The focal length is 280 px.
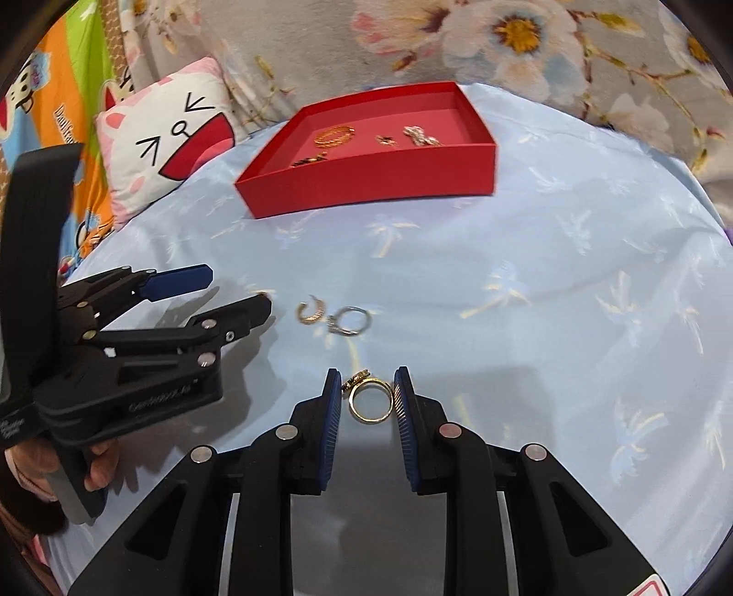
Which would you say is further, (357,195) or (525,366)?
(357,195)

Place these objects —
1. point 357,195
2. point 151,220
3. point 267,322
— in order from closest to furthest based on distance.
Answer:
point 267,322 → point 357,195 → point 151,220

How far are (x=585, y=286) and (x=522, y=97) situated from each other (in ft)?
1.171

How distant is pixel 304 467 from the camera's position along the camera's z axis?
6.8 cm

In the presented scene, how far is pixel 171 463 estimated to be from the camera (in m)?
0.119

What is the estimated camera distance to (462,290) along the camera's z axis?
0.545 feet

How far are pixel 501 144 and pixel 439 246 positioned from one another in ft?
0.632

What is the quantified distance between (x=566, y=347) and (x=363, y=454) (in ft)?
0.391

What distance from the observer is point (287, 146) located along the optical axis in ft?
1.091

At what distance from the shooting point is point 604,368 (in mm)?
112

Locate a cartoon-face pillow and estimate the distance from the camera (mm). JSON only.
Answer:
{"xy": [169, 137], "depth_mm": 405}

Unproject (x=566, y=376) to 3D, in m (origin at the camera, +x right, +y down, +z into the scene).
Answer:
(0.102, 0.035, 0.117)

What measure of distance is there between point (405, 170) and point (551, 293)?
148 mm

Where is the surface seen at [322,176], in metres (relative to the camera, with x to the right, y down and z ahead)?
(-0.040, -0.115, 0.227)

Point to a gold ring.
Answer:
(371, 399)

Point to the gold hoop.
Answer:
(311, 312)

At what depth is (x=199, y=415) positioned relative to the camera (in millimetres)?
140

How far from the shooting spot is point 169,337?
95 mm

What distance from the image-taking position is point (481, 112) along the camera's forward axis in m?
0.301

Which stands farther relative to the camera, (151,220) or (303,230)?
(151,220)
